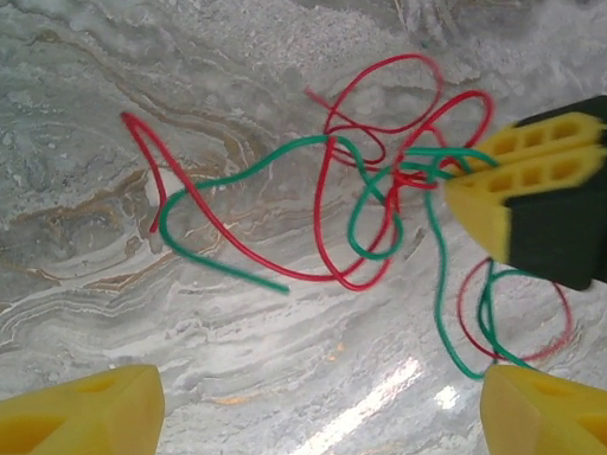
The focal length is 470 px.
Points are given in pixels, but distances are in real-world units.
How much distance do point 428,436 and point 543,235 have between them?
0.153 meters

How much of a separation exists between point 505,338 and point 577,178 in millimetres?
165

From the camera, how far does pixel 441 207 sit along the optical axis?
0.954ft

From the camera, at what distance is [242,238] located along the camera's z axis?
24.5 cm

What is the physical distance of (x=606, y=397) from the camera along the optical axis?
74 millimetres

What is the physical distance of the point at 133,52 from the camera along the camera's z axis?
0.238 meters

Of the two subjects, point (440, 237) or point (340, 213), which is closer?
point (340, 213)

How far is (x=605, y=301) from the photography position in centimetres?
32.9

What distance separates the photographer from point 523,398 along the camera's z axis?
76 mm

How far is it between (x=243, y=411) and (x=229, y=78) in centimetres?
17.5

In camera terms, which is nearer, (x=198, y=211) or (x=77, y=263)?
(x=77, y=263)

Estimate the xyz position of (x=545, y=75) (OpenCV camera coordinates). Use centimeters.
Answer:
(18.2, -11.4, 33.9)

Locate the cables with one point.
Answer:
[368, 187]

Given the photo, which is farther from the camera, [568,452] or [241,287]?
[241,287]

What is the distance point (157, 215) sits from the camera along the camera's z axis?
0.232m

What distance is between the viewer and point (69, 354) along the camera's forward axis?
8.33 inches

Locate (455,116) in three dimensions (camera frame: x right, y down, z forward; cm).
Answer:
(10.1, -7.4, 30.5)

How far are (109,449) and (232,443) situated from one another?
0.172 meters
